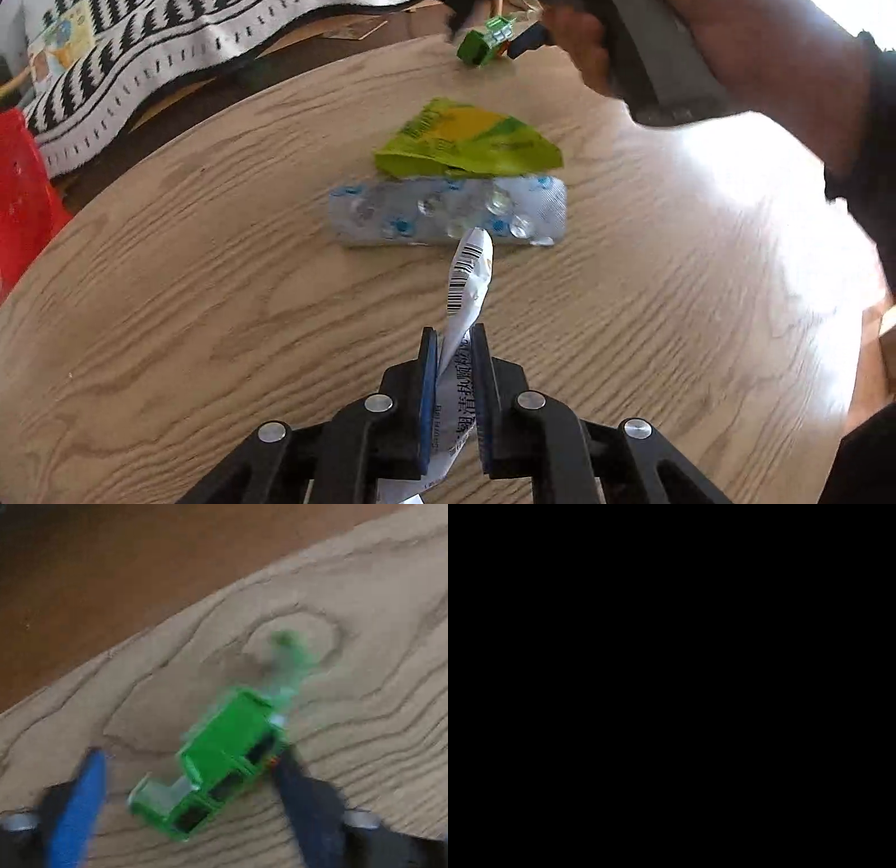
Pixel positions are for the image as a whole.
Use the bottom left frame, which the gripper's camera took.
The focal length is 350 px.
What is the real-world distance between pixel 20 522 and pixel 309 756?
1.157 metres

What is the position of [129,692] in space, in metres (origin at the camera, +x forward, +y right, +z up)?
(0.149, -0.041, -0.003)

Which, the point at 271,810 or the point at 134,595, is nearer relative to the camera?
the point at 271,810

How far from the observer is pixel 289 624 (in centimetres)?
14.3

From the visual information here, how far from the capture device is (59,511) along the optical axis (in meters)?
0.860

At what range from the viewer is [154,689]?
0.147 meters

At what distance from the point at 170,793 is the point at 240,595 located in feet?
0.294

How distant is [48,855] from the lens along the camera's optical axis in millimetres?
65

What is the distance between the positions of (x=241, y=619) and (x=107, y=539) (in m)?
0.779

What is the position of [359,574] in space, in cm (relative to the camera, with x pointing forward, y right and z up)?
(14.3, 6.1, 4.9)

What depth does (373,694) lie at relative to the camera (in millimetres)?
130

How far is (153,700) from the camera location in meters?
0.146

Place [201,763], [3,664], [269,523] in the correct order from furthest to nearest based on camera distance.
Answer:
[3,664], [269,523], [201,763]

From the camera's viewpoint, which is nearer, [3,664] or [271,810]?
[271,810]

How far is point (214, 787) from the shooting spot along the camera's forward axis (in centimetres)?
10.5

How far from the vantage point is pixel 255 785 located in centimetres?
13.0

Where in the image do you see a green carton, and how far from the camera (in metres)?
(224, 762), 0.103 metres
